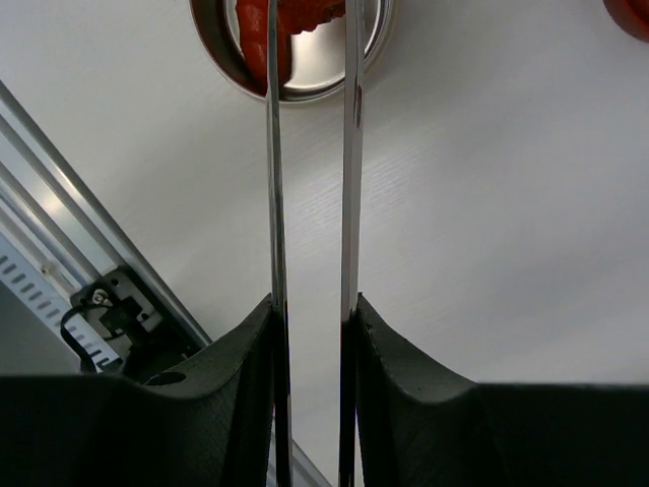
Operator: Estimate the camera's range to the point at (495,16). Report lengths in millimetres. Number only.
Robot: 251
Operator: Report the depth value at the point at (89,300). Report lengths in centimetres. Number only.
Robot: 35.6
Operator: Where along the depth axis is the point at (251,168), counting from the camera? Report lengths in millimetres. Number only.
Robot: 304
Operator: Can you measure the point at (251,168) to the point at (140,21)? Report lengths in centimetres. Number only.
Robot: 12.1
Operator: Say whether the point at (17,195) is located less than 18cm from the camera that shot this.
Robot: nope
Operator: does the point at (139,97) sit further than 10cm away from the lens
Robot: yep
